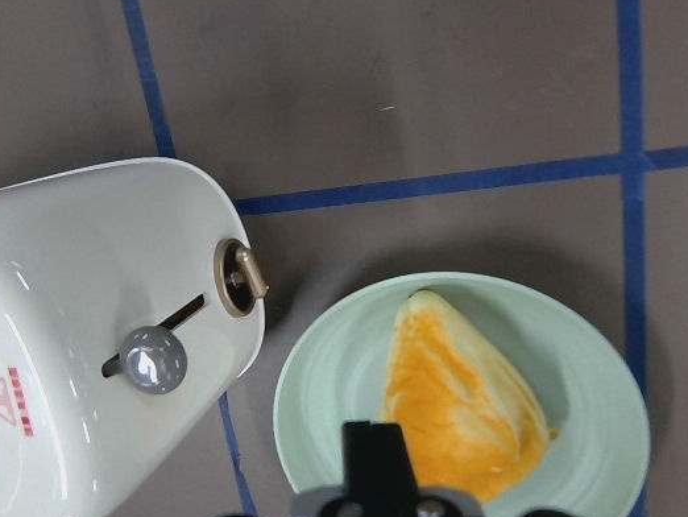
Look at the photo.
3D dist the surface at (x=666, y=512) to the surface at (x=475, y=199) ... 21.1 centimeters.
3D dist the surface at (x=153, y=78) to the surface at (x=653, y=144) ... 25.5 centimeters.
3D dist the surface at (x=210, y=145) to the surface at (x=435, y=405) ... 18.1 centimeters.
